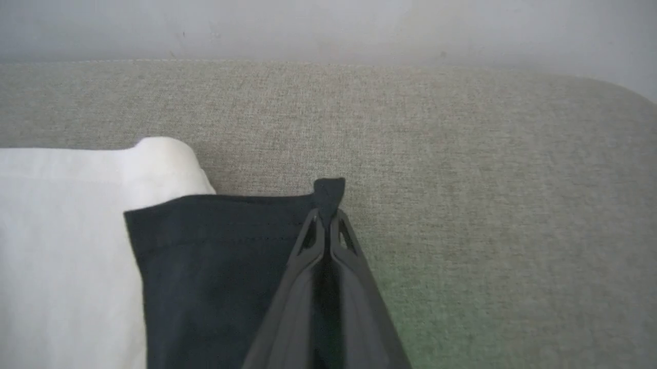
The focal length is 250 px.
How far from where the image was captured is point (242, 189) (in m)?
0.137

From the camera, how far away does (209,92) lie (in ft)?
0.540

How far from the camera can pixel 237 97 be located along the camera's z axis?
163 mm

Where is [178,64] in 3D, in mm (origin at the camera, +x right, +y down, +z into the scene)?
(-105, -85, 178)

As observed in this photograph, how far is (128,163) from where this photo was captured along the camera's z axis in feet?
0.460

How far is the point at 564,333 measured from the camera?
0.383 ft

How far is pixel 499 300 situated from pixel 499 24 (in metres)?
0.240

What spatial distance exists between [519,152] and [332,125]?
11.9cm

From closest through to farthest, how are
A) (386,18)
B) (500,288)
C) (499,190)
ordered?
(500,288) < (499,190) < (386,18)

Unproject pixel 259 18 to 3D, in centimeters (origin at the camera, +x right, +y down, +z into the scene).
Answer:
(-6.2, -15.3, 23.2)

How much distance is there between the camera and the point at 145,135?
0.151 m

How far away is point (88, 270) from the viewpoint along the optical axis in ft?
0.374

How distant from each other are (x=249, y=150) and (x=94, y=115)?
0.349ft

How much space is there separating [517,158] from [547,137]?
3.4 centimetres

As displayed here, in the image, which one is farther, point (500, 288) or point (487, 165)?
point (487, 165)

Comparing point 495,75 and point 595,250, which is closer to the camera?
point 595,250

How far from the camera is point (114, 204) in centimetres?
12.9

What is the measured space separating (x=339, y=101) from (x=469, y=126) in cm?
8.5

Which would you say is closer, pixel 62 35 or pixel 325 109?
pixel 325 109

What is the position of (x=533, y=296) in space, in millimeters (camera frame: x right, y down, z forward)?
(103, 57, 122)

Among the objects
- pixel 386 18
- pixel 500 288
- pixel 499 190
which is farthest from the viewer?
pixel 386 18

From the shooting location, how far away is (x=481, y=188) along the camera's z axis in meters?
0.144

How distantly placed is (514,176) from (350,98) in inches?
4.36
